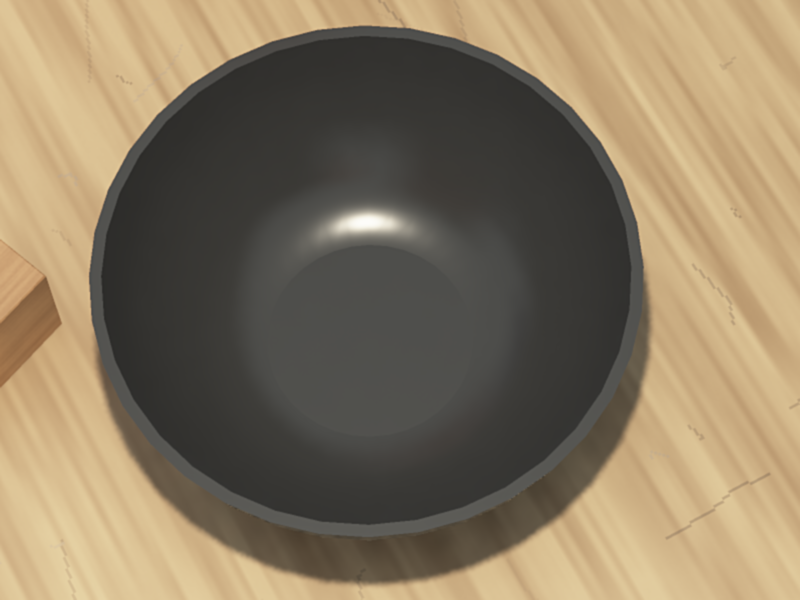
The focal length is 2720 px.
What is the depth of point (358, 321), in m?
0.70
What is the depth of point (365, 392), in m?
0.69
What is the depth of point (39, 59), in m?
0.74
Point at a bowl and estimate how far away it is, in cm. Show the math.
Pixel: (366, 282)
Edges: (177, 469), (553, 93)
Apparent size = sqrt((553 - 177)^2 + (469 - 93)^2) = 532 px
Real size ≈ 13.4 cm
Distance from the camera = focal length * real size / apparent size = 2720 * 13.4 / 532 = 68.5 cm
